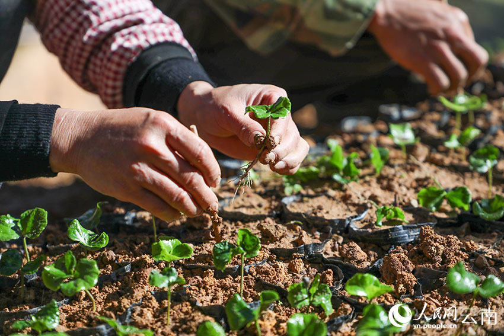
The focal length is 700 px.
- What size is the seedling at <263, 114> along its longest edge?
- roughly 3.2 inches
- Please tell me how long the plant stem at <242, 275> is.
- roughly 1.3 inches
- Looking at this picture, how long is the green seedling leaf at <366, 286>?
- roughly 1.4 inches
